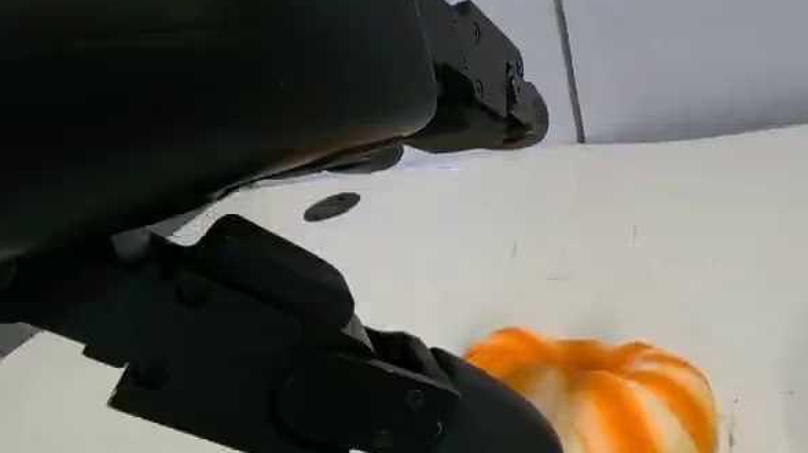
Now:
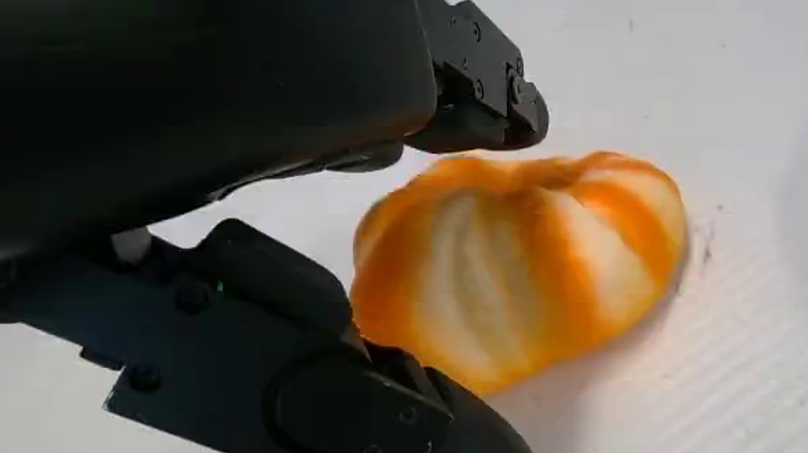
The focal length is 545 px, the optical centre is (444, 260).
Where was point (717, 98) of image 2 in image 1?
[718, 304]
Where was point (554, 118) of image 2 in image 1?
[576, 301]
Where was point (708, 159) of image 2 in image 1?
[718, 357]
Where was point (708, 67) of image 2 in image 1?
[705, 277]
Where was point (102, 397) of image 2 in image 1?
out of view
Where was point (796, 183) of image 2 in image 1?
[795, 387]
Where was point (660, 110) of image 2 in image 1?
[670, 308]
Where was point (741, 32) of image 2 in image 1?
[728, 251]
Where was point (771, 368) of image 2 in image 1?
out of view
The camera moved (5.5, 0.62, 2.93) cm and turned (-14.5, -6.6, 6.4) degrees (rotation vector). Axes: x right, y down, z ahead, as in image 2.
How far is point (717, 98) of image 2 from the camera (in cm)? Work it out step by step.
Match in image 1: (718, 304)
Lens distortion: small
Corrected for the turn = (718, 304) rotated by (14.5, 6.6, -6.4) degrees = (804, 126)
Shift in x = 804 − 717 = 87 px
Pixels from centre = 804 − 444 = 360 px
Depth = (focal length × move right − pixels from centre × move ahead) / shift = (545 × 5.5 − 360 × 2.93) / 87 = (2997.5 − 1054.8) / 87 = 1942.7 / 87 = 22.3 cm
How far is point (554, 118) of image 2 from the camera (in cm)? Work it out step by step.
Match in image 1: (576, 301)
Lens distortion: small
Corrected for the turn = (576, 301) rotated by (14.5, 6.6, -6.4) degrees = (644, 141)
Shift in x = 644 − 554 = 90 px
Pixels from centre = 644 − 444 = 200 px
Depth = (focal length × move right − pixels from centre × move ahead) / shift = (545 × 5.5 − 200 × 2.93) / 90 = (2997.5 − 586) / 90 = 2411.5 / 90 = 26.8 cm
